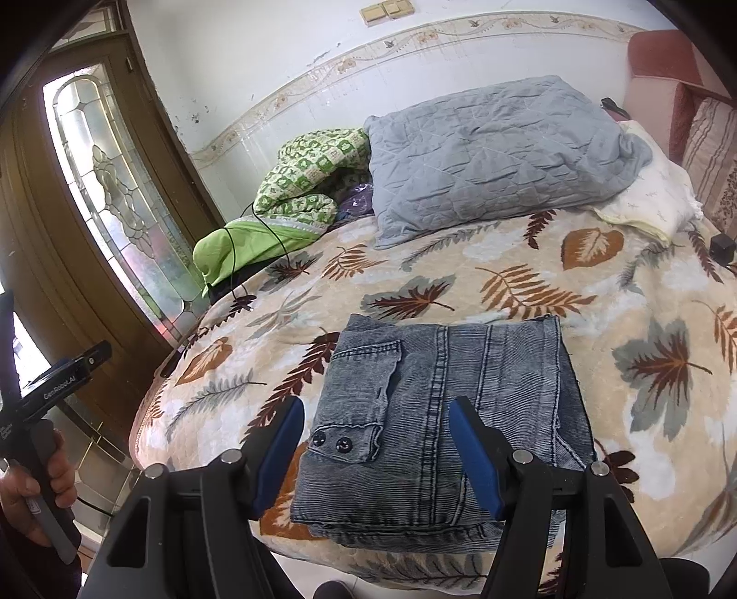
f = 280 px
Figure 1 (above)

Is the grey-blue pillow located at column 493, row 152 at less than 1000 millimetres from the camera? Yes.
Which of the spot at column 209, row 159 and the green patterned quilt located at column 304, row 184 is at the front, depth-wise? green patterned quilt located at column 304, row 184
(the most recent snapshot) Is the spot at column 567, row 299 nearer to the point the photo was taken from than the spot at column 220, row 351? Yes.
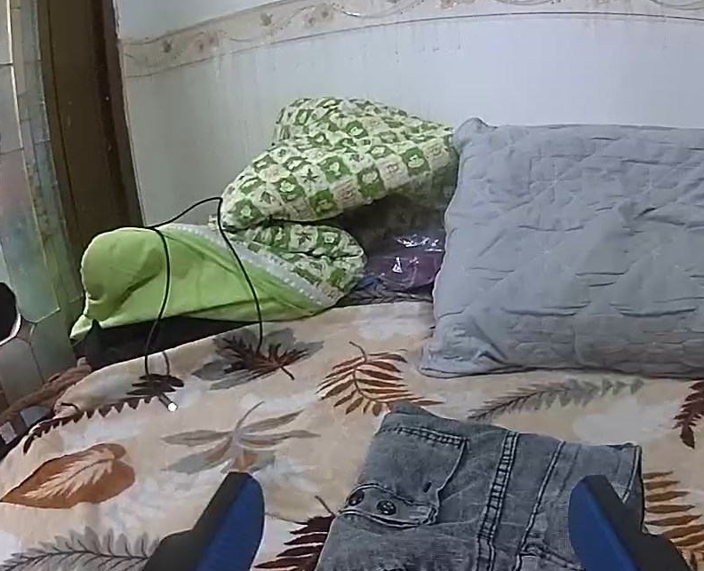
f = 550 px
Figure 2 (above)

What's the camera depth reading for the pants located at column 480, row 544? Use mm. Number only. 322
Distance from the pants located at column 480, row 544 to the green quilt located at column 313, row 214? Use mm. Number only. 589
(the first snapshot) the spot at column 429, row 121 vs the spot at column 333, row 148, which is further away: spot at column 333, row 148
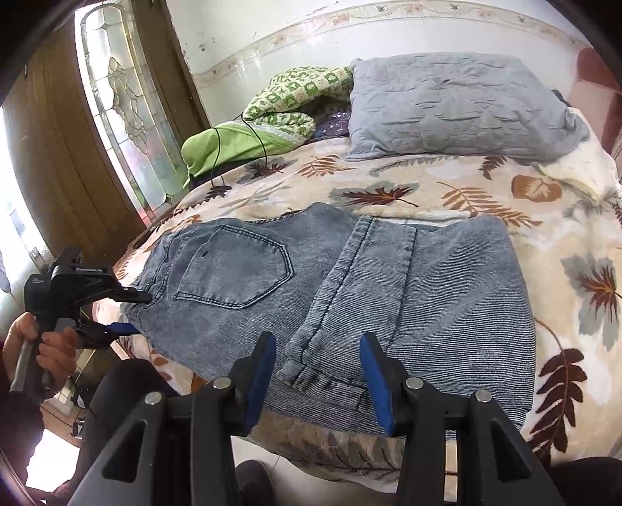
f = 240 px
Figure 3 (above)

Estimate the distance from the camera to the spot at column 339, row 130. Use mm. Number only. 668
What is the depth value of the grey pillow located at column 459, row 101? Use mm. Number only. 354
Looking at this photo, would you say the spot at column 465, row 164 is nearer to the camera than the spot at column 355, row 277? No.
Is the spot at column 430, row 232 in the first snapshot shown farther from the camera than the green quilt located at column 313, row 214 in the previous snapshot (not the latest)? No.
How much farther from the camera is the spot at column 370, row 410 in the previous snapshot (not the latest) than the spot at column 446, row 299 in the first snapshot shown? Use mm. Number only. 211
